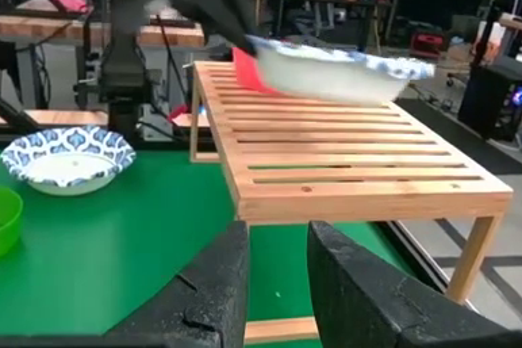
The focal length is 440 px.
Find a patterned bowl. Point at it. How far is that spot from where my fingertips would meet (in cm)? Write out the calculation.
Where the fingertips would meet: pixel (284, 244), depth ~ 10.9 cm
Patterned bowl: pixel (68, 160), depth ~ 59.2 cm
Forward = object depth - fingertip depth = 59.2 - 10.9 = 48.3 cm
Right of the fingertips ~ -24.6 cm
Down from the fingertips ~ -3.1 cm
Straight-line distance = sqrt(forward**2 + right**2 + down**2) = sqrt(48.3**2 + (-24.6)**2 + (-3.1)**2) = 54.3 cm
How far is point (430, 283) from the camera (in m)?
0.489
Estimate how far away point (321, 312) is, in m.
0.092
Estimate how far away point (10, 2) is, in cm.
124.4
